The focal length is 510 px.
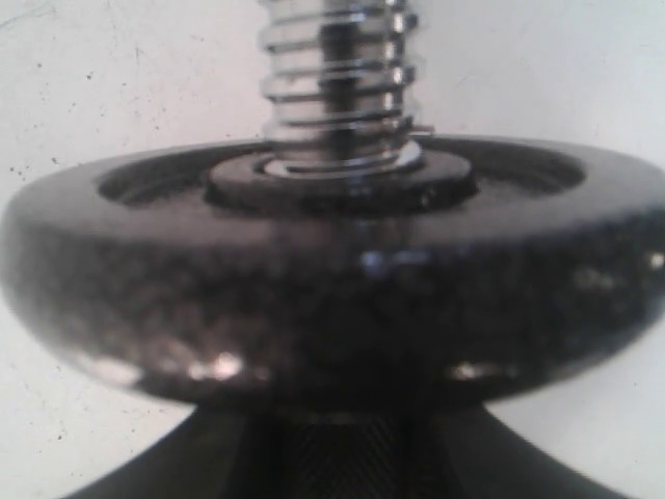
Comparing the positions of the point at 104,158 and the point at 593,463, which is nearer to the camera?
the point at 104,158

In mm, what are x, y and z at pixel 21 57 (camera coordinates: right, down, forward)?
(-73, -40, 121)

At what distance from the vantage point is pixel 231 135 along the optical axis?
134mm

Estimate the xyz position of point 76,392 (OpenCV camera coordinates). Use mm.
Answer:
(-66, 43, 135)

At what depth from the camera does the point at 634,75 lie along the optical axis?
6.47 inches

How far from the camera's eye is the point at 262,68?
0.438 feet

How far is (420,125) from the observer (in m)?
0.15

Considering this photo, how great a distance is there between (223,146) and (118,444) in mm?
85

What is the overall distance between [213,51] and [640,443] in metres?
0.21

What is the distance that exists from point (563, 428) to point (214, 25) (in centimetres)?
18.0

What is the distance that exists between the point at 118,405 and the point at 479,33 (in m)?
0.14

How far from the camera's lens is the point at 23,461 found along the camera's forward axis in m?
0.14

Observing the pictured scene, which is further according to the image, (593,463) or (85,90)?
(593,463)

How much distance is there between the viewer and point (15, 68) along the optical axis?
0.12m

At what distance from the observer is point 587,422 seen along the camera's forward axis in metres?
0.19

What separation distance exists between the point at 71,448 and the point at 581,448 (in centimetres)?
17.3

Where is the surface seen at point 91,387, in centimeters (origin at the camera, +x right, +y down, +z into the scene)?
(-6.3, 4.2, 13.5)

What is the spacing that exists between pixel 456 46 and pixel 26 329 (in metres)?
0.14

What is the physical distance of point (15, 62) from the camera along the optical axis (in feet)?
0.40

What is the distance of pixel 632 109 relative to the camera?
0.17 meters

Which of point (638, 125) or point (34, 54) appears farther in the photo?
point (638, 125)
